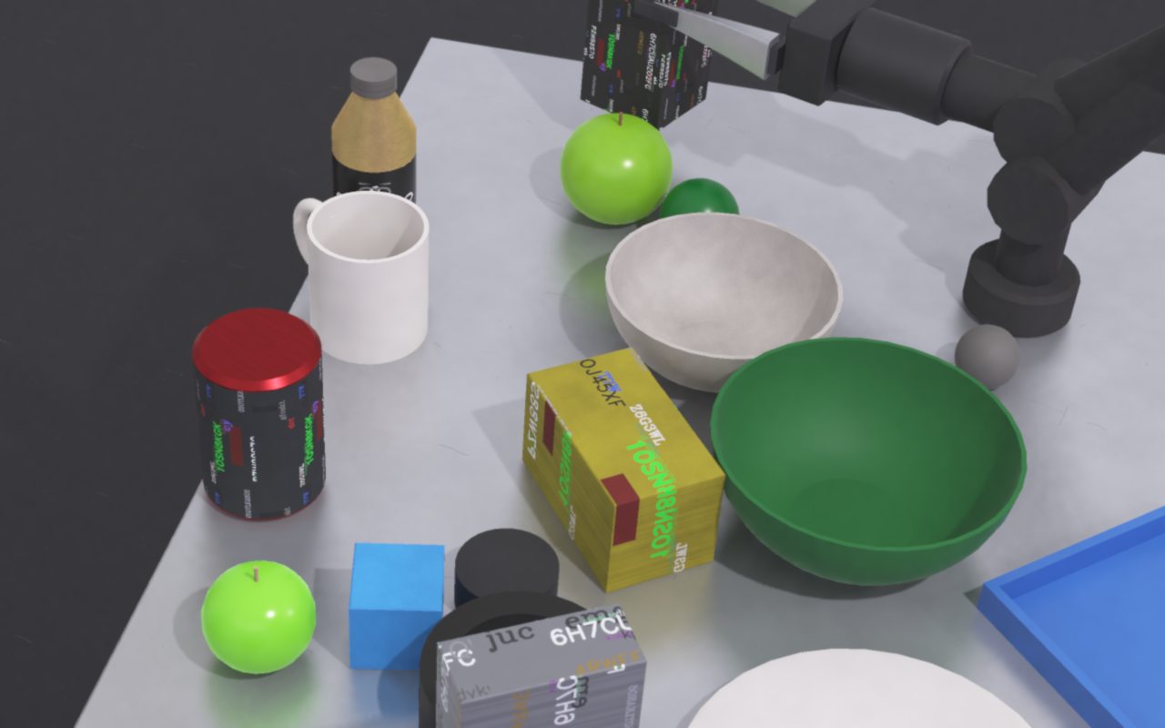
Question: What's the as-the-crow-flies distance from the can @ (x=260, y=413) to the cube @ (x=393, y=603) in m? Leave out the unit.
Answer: 0.14

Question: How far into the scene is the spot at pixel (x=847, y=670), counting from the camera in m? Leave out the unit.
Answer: 1.11

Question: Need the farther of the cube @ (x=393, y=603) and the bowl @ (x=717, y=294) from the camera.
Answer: bowl

